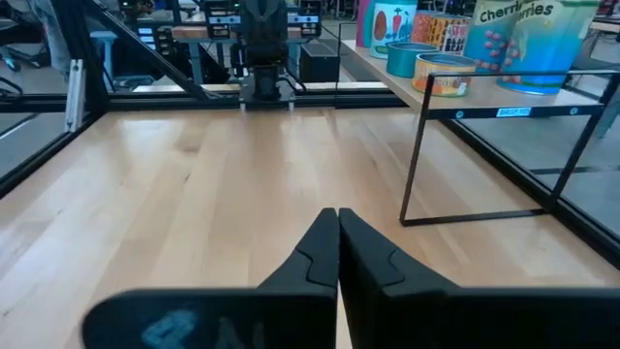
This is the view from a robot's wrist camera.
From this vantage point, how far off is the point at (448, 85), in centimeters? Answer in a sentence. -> The estimated depth of the point at (448, 85) from the camera is 30.8 cm.
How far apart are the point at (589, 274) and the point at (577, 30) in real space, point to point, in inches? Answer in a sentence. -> The estimated distance from the point at (577, 30) to the point at (589, 274) is 9.8 in.
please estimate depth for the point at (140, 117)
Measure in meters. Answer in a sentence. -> The distance between the lens and the point at (140, 117) is 0.650 m.
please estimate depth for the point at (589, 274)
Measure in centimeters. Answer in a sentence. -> The estimated depth of the point at (589, 274) from the camera is 31.2 cm.
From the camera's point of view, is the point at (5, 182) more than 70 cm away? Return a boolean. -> false
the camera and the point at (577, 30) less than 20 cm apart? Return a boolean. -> false
